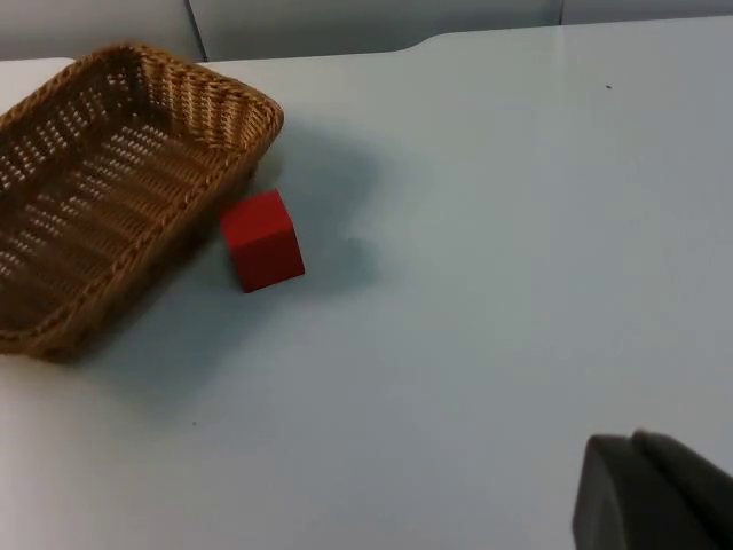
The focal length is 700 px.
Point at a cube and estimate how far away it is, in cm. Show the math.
Pixel: (261, 242)
Edge pixels: (247, 199), (275, 283)
Size in pixels = √((275 - 247)² + (283 - 199)²) = 89 px
Actual size ≈ 6.6 cm
Distance = focal length · actual size / size in pixels = 700 · 6.6 / 89 = 51.9 cm
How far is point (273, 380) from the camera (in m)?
0.47
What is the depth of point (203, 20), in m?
0.78
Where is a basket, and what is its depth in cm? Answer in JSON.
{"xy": [205, 81], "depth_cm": 59.4}
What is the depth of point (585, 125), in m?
0.61
